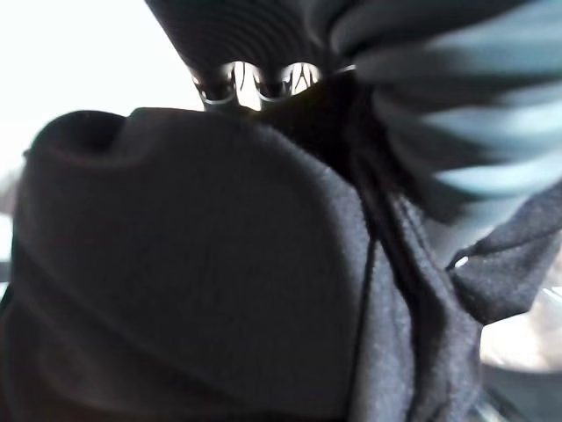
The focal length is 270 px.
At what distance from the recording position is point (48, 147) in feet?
0.279

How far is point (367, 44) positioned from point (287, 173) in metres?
0.034

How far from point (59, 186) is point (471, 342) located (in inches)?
5.31

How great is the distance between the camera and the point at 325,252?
73mm

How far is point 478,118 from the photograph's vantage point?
2.35 inches

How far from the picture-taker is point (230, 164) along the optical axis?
0.080m

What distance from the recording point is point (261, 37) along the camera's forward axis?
0.084 meters

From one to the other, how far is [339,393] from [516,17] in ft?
0.278

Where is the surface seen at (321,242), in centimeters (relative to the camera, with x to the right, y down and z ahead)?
(0.9, 0.4, 7.3)

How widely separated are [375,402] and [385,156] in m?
0.065

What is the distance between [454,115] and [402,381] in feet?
0.224

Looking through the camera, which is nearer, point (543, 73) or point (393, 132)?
point (543, 73)

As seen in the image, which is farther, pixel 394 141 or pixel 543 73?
pixel 394 141

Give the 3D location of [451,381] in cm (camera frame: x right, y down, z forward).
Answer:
(4.8, 4.5, 8.1)

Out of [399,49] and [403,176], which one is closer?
[399,49]

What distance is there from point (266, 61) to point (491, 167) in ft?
0.242

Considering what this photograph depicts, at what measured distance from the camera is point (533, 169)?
6.8cm

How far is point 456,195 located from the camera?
0.242ft

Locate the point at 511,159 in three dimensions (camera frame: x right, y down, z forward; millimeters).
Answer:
(53, -16, 66)

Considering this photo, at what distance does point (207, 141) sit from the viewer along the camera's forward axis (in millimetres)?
82

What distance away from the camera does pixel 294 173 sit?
75 millimetres
